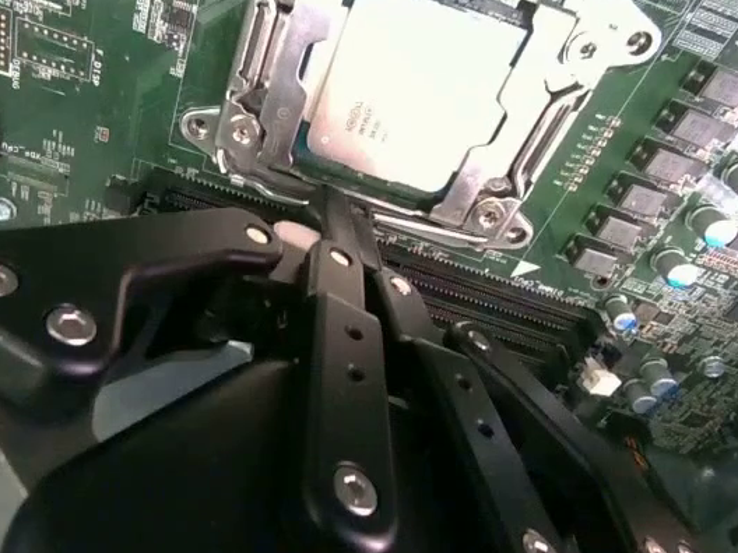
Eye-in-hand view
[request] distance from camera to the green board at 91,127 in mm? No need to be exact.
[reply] 155
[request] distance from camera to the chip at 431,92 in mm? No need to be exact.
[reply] 133
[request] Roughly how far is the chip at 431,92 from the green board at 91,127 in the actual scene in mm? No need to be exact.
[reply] 93
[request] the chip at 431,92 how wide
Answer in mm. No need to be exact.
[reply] 44
